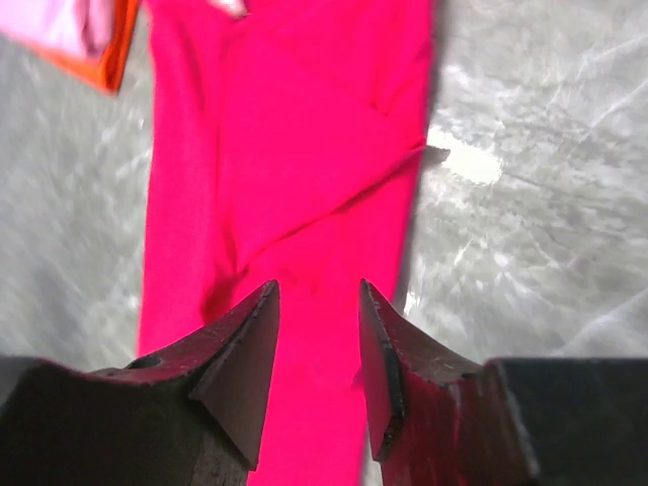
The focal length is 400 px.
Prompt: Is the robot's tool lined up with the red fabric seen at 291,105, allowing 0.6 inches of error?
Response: No.

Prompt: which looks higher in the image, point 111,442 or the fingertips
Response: The fingertips.

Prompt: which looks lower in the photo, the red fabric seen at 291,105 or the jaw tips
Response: The jaw tips.

